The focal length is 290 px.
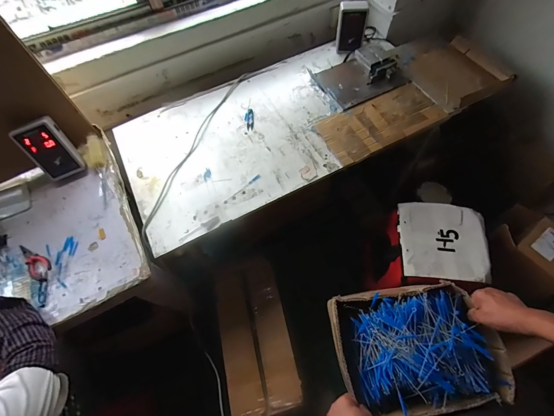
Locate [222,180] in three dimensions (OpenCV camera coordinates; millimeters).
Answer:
(-187, -95, 982)

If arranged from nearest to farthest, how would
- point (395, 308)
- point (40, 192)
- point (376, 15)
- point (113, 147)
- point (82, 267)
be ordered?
1. point (395, 308)
2. point (82, 267)
3. point (40, 192)
4. point (113, 147)
5. point (376, 15)

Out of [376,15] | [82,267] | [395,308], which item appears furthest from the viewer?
[376,15]

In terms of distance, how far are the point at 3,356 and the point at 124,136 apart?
783 millimetres

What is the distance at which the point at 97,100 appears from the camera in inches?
45.67

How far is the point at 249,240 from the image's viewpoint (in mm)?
1225

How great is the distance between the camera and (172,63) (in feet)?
3.93

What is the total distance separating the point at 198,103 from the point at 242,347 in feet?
3.27

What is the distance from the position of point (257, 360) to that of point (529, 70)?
148.5 centimetres

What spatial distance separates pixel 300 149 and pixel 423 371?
0.74 m

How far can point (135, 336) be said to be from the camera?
1.06 meters

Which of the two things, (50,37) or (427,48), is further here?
(427,48)

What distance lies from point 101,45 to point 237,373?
51.68 inches

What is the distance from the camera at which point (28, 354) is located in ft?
2.19

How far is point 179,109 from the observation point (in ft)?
3.87

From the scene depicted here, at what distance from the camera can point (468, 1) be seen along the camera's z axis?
124.8 centimetres

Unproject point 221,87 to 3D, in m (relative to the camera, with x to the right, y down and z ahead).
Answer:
(-0.238, -0.516, 1.233)

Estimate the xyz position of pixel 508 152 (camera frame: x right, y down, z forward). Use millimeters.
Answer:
(954, -229, 1182)

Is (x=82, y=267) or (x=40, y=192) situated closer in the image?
(x=82, y=267)

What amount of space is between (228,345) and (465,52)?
154.7 centimetres

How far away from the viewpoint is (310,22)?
1.31m

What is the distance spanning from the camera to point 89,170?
0.99 metres
